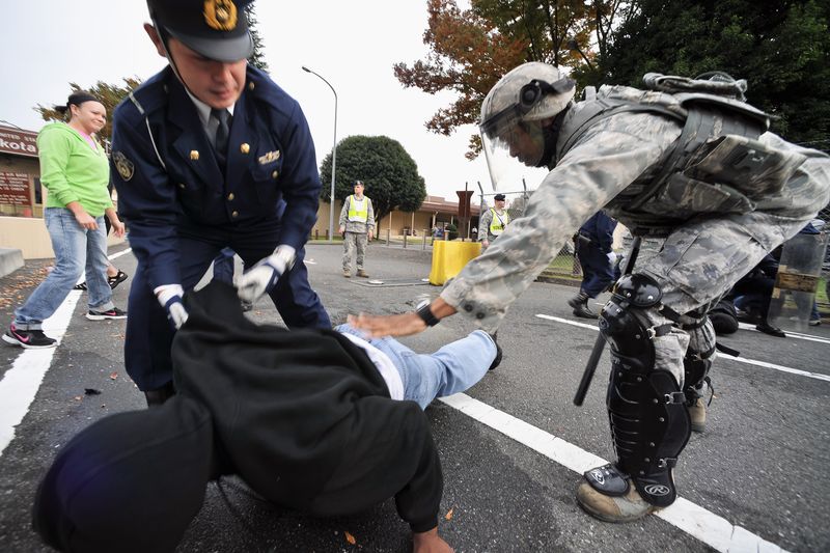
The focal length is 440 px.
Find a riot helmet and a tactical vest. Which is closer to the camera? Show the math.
Riot helmet: pixel (523, 115), depth ≈ 104.7 cm
Tactical vest: pixel (693, 159), depth ≈ 91.1 cm
Compare the depths: 91.1 < 104.7
Answer: tactical vest
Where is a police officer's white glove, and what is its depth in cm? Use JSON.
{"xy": [266, 274], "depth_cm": 108.9}
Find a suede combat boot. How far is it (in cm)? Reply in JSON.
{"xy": [613, 504], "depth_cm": 97.0}
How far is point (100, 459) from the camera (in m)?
0.557
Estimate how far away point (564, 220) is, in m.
0.798
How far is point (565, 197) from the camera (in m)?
0.800
